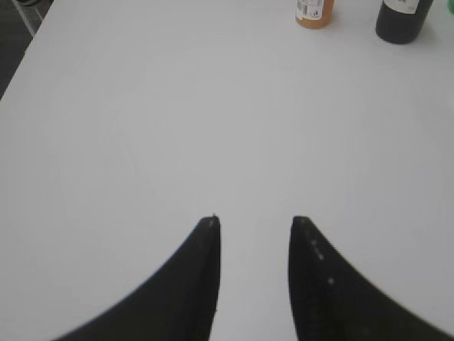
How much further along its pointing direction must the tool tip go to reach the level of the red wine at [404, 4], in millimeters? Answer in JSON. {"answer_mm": 395}
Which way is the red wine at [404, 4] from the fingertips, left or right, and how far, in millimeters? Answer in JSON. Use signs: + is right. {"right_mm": 187}
